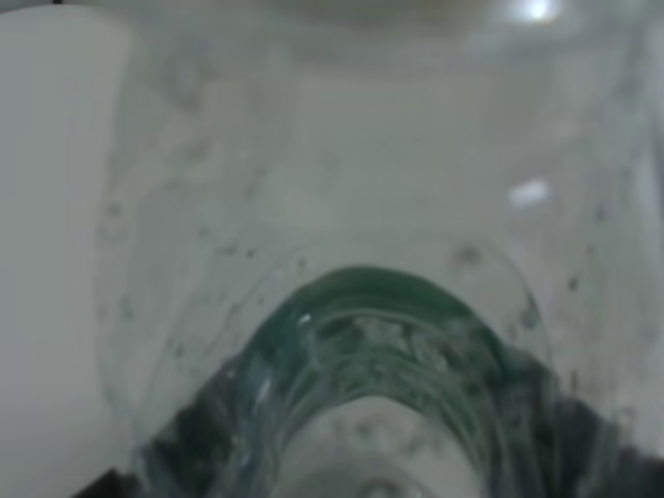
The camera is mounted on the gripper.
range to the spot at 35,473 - 0.143 m
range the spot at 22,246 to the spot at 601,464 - 0.170 m
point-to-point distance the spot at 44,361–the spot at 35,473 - 0.031 m
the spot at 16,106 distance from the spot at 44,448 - 0.133 m
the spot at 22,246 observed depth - 0.189 m
